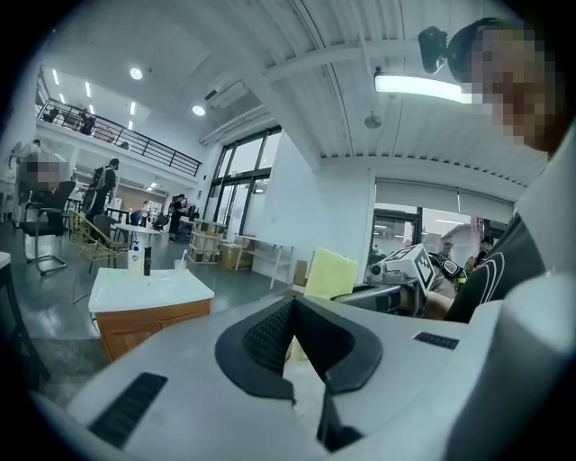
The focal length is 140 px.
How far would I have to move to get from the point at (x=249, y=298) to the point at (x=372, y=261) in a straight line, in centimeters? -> Roughly 213.5 cm.
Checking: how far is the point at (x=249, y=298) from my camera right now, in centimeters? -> Roughly 164.1 cm.
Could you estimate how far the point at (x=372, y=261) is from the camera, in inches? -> Roughly 88.4 in.
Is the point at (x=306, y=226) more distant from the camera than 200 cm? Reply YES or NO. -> YES.
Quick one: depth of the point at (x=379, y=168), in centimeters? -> Roughly 212.8 cm.
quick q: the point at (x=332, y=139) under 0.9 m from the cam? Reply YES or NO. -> NO.
